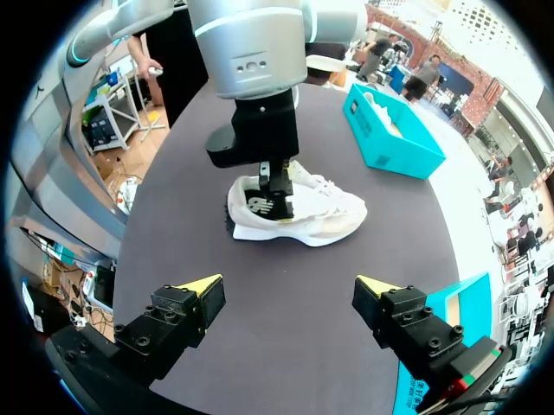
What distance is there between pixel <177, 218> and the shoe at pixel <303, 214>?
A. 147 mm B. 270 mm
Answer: B. 270 mm
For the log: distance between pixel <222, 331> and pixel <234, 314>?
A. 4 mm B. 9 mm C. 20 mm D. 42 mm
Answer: D. 42 mm
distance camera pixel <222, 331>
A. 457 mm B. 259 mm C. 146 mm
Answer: B. 259 mm
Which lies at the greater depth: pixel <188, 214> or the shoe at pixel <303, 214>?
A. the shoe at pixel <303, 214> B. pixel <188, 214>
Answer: B. pixel <188, 214>
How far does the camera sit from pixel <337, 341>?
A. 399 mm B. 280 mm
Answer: B. 280 mm
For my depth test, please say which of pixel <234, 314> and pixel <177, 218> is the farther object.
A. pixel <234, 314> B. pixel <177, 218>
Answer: B. pixel <177, 218>
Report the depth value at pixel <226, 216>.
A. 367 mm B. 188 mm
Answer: A. 367 mm
